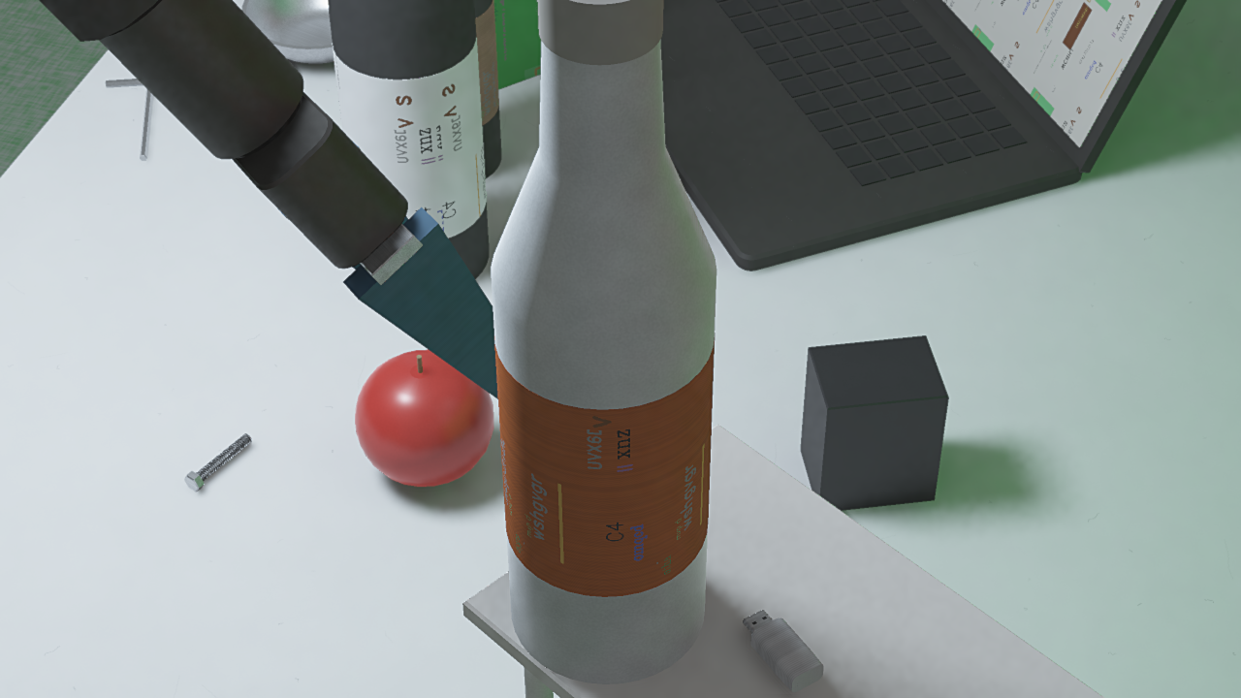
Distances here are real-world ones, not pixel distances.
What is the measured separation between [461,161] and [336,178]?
0.417 m

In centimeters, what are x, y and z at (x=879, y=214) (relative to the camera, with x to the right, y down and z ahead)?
(15.0, -7.8, 123.0)

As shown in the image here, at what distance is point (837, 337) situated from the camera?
117.0 centimetres

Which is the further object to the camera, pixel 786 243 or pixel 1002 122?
pixel 1002 122

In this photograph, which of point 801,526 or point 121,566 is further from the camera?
point 121,566

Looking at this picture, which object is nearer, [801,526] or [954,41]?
[801,526]

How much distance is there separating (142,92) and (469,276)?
0.639m

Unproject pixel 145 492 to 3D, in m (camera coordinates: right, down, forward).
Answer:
(-0.243, 0.074, 1.086)

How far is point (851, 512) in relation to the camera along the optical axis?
1074 millimetres

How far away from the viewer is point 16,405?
3.719 feet

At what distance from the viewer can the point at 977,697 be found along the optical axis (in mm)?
631

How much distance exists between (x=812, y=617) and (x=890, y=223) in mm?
602

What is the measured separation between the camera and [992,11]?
1334 mm

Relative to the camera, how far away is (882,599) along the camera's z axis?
65.9cm

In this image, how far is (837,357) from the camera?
105.0 centimetres

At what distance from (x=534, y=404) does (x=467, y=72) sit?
22.71 inches

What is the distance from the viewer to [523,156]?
1.291 meters
